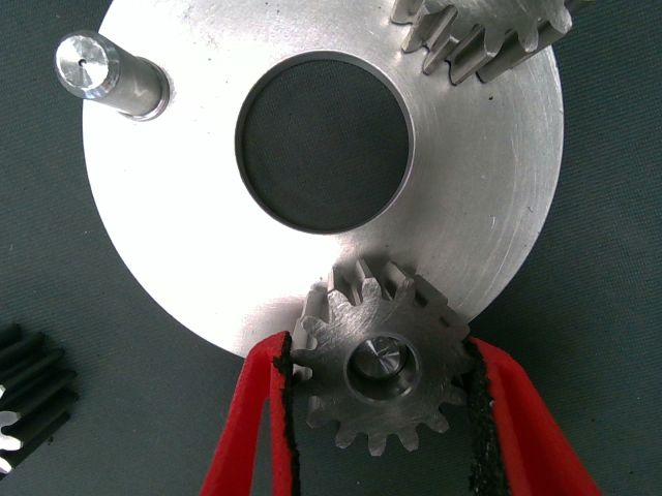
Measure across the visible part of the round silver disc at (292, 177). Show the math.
True size ≈ 13.6 cm
Endpoints: (89, 177), (557, 177)
Apparent size = 557 − 89 = 468 px
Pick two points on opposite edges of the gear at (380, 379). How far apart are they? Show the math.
True size ≈ 4.9 cm
Endpoints: (375, 455), (389, 262)
Apparent size = √((389 − 375)² + (455 − 262)²) = 194 px
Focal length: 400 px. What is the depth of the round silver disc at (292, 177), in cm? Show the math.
Distance from the camera = focal length × true size ÷ apparent size = 400 × 13.6 ÷ 468 = 11.6 cm
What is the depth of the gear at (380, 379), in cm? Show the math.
Distance from the camera = focal length × true size ÷ apparent size = 400 × 4.9 ÷ 194 = 10.1 cm
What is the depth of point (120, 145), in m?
0.113
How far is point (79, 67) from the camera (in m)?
0.086
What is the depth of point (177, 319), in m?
0.121
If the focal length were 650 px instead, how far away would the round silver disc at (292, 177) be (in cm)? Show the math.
Distance from the camera = focal length × true size ÷ apparent size = 650 × 13.6 ÷ 468 = 18.9 cm
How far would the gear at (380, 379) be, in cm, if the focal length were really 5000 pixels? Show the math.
Distance from the camera = focal length × true size ÷ apparent size = 5000 × 4.9 ÷ 194 = 126.3 cm
